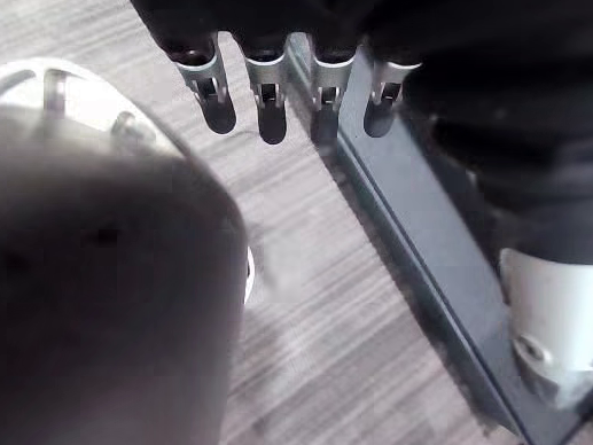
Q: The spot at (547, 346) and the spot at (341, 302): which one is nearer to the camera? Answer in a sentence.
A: The nearer to the camera, of the spot at (547, 346) and the spot at (341, 302), is the spot at (547, 346).
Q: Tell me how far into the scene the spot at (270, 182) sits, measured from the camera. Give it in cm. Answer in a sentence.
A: The spot at (270, 182) lies at roughly 61.0 centimeters from the camera.
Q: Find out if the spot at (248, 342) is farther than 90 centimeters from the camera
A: no
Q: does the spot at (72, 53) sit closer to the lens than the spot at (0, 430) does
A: no
